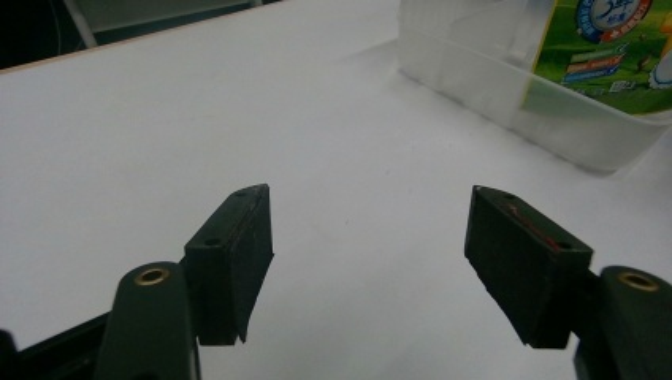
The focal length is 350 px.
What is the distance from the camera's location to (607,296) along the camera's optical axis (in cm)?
6.3

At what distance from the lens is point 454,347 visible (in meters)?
0.165

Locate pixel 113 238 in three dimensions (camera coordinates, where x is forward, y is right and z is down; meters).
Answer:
(0.201, -0.131, 0.028)

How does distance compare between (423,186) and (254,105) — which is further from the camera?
(254,105)

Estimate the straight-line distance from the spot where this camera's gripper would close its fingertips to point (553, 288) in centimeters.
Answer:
5.7

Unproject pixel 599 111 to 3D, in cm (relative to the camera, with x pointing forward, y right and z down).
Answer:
(22.5, 17.4, -5.2)

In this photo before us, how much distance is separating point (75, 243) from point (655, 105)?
0.413 m

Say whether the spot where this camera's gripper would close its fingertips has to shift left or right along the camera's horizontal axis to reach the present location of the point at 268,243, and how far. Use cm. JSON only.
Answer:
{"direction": "left", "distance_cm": 3.0}

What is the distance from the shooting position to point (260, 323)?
0.556 ft

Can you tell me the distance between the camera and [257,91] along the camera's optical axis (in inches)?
12.34

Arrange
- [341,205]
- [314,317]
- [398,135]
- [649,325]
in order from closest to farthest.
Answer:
[649,325], [314,317], [341,205], [398,135]

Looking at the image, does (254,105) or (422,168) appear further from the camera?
(254,105)

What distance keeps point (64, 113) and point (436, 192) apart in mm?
305

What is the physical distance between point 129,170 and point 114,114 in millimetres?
77

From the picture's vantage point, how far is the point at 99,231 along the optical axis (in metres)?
0.204

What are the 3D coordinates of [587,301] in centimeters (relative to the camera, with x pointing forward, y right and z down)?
(6.9, 5.0, 2.2)

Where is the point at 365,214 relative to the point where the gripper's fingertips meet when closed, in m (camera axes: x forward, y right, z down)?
(0.106, 0.009, 0.008)

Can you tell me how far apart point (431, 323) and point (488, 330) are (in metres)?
0.028

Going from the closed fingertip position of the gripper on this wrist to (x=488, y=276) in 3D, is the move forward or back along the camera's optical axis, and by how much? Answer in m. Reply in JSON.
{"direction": "back", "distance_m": 0.020}

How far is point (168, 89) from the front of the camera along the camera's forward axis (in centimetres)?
31.2

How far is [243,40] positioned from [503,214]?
1.240ft

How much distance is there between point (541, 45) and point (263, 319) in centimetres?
25.7

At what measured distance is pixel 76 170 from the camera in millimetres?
238

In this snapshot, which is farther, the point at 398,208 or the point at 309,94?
the point at 309,94

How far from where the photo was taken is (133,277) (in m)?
0.068

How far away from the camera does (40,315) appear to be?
16.9 centimetres

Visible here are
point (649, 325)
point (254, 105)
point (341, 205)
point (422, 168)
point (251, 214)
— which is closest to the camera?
point (649, 325)
